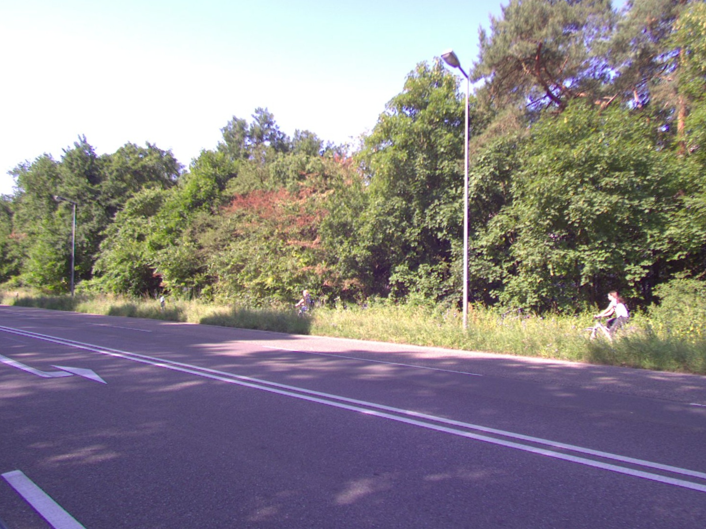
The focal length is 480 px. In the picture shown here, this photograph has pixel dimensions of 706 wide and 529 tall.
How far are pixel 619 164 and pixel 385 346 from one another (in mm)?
10868

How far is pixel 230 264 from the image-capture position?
91.9 feet

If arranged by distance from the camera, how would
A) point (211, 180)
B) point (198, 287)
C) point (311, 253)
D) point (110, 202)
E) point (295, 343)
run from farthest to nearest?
point (110, 202)
point (211, 180)
point (198, 287)
point (311, 253)
point (295, 343)

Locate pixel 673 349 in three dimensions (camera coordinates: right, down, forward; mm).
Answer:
(6275, 1616, 9314)

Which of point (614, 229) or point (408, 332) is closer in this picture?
point (408, 332)

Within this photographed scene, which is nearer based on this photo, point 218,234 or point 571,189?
point 571,189

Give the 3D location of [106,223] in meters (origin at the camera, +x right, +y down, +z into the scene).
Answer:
(-22.07, -3.52, 43.98)

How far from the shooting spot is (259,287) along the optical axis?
25.9m

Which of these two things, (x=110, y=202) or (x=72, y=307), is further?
(x=110, y=202)

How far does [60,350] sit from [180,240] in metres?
20.5

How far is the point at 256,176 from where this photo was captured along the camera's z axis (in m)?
31.8

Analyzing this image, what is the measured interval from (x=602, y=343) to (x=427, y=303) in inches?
424

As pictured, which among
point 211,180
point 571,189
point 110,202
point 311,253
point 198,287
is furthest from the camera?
point 110,202

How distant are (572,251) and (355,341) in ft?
26.2

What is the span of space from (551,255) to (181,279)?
2395 centimetres

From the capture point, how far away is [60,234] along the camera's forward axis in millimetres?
44902

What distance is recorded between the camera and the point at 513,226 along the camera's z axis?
680 inches

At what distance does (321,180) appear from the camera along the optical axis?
27675 mm

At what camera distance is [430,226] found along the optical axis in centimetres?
2016

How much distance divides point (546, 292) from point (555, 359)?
23.5 ft

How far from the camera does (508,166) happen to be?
18851mm

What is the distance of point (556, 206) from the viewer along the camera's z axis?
617 inches

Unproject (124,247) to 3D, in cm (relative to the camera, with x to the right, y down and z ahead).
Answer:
(-1718, -127, 3693)
